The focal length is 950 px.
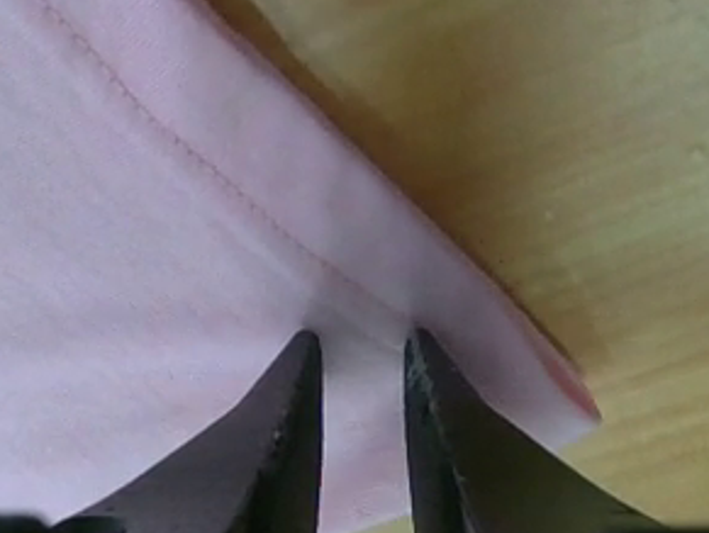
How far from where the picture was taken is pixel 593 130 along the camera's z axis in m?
0.129

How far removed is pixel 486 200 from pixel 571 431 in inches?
1.73

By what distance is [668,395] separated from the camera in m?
0.153

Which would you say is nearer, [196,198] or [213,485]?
[213,485]

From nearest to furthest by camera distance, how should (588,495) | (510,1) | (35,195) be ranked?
(588,495) < (510,1) < (35,195)

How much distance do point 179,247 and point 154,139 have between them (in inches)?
0.69

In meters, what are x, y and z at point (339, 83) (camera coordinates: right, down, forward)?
(-0.002, -0.025, 0.128)

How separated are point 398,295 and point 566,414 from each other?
3.5 centimetres

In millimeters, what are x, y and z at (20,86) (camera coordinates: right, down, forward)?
(-46, -25, 131)

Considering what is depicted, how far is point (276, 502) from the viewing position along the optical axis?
90 mm

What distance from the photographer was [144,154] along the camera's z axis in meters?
0.134

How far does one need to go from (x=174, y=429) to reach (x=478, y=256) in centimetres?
6.2

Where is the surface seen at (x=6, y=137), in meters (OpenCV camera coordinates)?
(-0.050, -0.019, 0.135)

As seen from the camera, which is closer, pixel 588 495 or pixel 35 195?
pixel 588 495

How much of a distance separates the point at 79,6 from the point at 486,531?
0.086m

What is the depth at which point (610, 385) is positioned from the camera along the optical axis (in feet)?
0.500

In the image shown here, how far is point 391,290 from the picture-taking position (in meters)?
0.143

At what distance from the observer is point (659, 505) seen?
16.6 cm

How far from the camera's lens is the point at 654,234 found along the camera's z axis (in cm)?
13.7

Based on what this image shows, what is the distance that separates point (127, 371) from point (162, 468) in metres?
0.063

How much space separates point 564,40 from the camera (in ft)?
0.401

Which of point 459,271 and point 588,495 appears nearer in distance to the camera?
point 588,495

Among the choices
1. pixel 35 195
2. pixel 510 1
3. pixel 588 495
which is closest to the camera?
pixel 588 495
